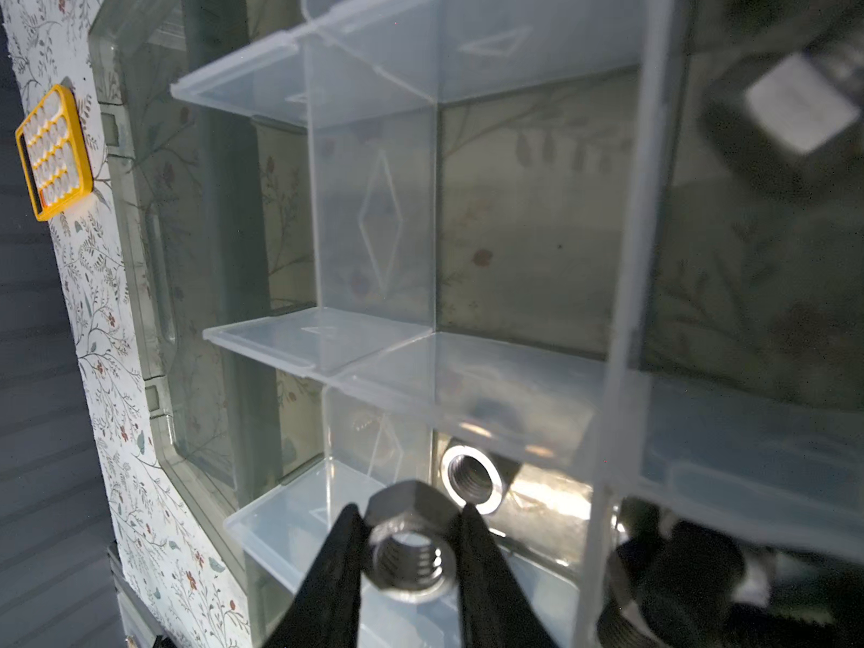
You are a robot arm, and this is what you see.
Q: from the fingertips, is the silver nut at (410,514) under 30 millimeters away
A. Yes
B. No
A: A.
